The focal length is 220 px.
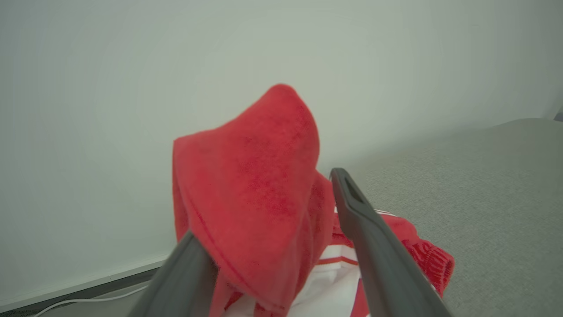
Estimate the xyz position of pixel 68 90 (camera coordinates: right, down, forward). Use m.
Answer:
(-0.297, -0.092, 0.290)

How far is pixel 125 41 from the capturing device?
28.5cm

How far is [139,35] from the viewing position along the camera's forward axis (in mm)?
287

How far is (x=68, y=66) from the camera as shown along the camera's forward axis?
0.28m

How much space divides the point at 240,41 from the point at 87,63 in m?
0.21

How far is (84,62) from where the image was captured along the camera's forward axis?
0.924 feet

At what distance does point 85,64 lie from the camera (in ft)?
0.93

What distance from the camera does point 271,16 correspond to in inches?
12.60

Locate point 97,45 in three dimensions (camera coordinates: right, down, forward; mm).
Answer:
(-246, -148, 278)

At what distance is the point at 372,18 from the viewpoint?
361mm

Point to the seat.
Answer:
[484,198]

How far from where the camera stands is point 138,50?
0.29m
